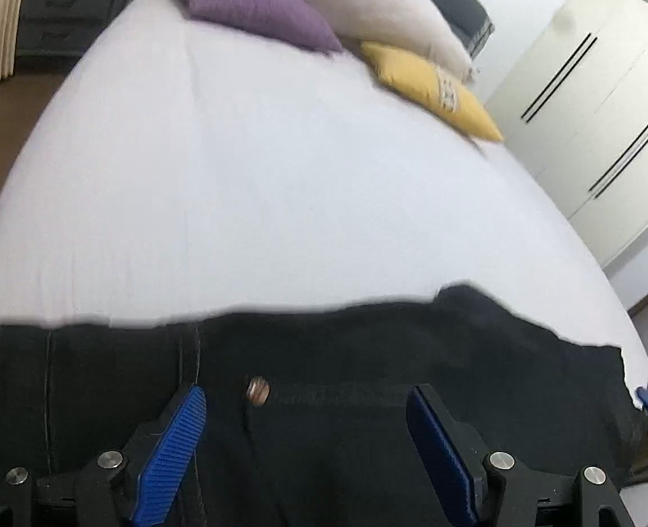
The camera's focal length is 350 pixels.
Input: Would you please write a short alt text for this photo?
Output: A gripper with blue finger pads reaches over a dark garment on a white bed.
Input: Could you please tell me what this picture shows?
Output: It shows a bed with a white cover, a dark garment with a metal button spread in front of a gripper's two fingers, and purple, pale and yellow pillows at the far end, with white cabinets to the right.
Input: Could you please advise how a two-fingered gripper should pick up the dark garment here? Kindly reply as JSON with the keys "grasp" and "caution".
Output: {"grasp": "Pinch a fold or edge of the fabric between the two fingers and lift slowly.", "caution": "Avoid closing on the metal button, and keep the fingers from catching the sheet underneath."}
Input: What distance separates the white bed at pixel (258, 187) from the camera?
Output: Close to 28.1 cm.
